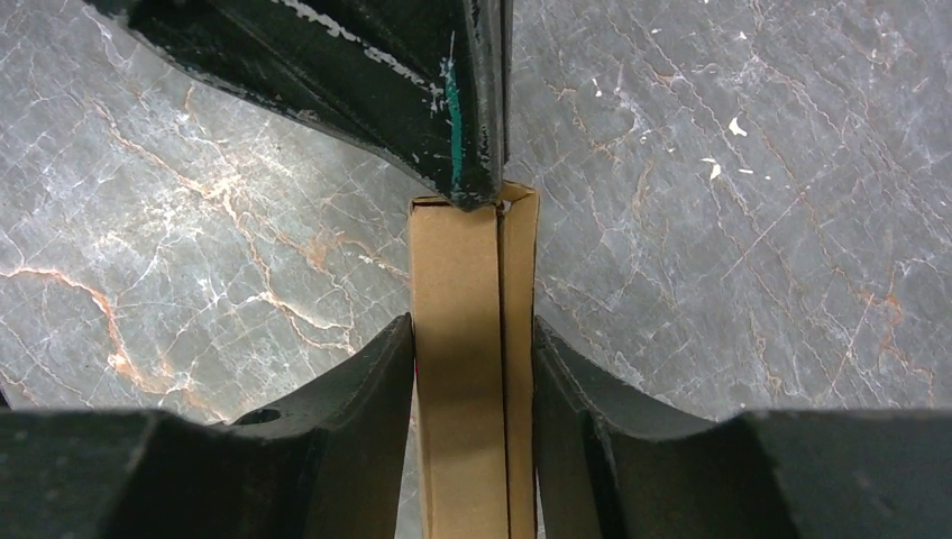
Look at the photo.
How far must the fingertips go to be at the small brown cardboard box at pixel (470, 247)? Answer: Approx. 1.1 in.
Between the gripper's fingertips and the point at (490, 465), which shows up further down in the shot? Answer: The point at (490, 465).
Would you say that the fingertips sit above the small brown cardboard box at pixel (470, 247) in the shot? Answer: No.
